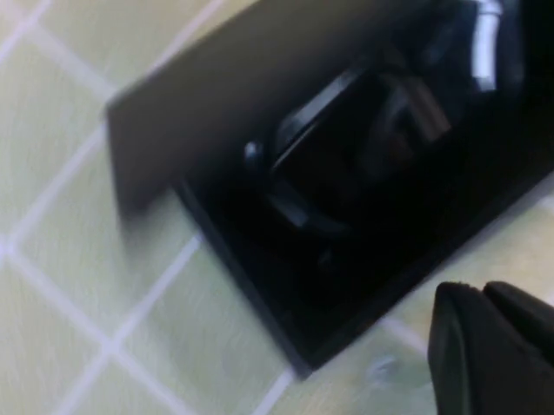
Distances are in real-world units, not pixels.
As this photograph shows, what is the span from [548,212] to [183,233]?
0.321 ft

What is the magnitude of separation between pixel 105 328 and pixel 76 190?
40 millimetres

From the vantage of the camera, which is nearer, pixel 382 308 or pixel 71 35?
pixel 382 308

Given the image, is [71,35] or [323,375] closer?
[323,375]

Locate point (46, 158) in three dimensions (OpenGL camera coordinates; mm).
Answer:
(-67, 14, -154)

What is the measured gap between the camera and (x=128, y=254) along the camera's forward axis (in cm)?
14.6

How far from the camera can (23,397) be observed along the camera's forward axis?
0.141 meters

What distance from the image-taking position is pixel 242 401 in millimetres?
136

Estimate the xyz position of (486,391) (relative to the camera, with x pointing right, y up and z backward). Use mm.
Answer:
(29, -25, -73)

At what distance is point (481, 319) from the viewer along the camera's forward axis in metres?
0.094

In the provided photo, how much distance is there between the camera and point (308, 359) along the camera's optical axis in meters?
0.135

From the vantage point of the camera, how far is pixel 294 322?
13.5 centimetres

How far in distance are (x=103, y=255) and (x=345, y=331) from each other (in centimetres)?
7.0

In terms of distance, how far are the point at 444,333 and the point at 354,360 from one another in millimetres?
40

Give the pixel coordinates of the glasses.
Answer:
[347, 164]

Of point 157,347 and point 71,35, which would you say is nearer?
point 157,347

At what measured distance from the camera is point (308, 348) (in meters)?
0.134

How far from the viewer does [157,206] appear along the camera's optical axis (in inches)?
5.82
